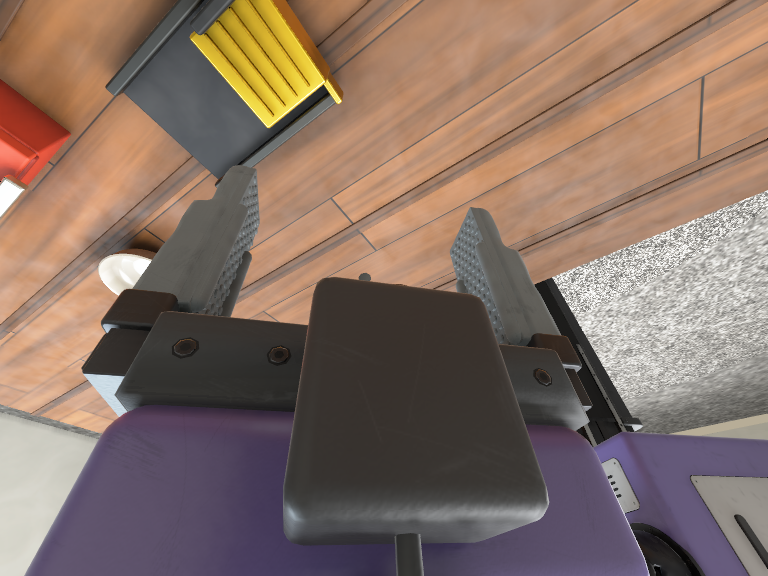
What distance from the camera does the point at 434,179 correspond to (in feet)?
1.137

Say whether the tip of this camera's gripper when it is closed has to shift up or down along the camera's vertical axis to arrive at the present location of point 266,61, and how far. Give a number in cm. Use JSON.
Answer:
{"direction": "up", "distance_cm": 12.2}

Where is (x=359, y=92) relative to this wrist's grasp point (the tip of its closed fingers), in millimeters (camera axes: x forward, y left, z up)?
(135, 12, 138)

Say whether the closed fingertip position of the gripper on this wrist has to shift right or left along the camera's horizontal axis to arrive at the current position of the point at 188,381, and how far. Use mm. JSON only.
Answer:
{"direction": "left", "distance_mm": 27}

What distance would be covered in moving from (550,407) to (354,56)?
0.983 ft

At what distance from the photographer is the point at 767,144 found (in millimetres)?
332

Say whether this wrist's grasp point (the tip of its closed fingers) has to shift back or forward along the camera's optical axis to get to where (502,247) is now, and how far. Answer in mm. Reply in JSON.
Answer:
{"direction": "back", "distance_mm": 22}

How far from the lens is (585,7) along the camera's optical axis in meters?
0.253

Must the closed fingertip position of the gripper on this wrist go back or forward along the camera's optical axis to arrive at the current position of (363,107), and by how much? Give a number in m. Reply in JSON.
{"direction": "forward", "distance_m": 0.144}

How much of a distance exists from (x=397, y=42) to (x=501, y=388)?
0.997ft

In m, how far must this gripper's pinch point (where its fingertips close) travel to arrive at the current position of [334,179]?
0.212

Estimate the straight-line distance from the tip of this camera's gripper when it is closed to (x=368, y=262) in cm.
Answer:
27.6

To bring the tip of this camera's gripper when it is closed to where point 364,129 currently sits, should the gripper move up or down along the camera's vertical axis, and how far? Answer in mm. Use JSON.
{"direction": "up", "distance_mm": 116}

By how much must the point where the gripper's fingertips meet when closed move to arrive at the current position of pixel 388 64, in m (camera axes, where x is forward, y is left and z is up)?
(0.121, -0.013, 0.153)

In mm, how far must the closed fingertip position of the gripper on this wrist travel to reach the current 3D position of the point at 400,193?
219

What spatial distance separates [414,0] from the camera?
0.247 meters

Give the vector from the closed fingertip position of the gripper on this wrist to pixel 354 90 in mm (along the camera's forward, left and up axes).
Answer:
(134, 17, 139)

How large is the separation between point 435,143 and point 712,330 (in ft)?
8.172

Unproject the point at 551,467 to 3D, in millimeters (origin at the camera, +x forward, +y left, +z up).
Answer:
(63, -32, -34)

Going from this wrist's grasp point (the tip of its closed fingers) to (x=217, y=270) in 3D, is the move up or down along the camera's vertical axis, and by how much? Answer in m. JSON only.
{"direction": "down", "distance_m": 0.029}
